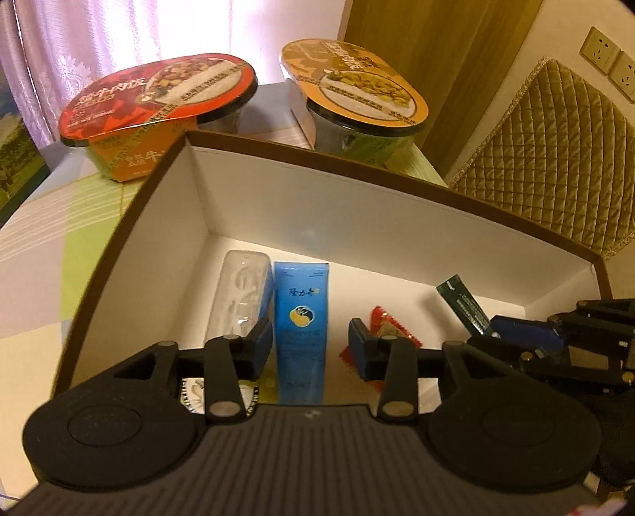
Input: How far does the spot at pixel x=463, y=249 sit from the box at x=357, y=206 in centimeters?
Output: Straight line: 8.8 centimetres.
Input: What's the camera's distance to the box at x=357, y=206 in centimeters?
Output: 18.5 centimetres or so.
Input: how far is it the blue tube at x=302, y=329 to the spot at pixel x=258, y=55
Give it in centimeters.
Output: Estimated: 95.1 centimetres.
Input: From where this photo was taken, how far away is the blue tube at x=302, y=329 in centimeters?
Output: Roughly 20.7 centimetres.
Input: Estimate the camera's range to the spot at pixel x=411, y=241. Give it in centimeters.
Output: About 20.5 centimetres.
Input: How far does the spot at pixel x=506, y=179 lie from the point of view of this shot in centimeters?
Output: Close to 59.2 centimetres.
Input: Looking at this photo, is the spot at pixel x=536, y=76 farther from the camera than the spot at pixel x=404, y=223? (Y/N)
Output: Y
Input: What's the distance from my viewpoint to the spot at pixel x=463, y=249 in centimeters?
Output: Close to 19.8 centimetres.
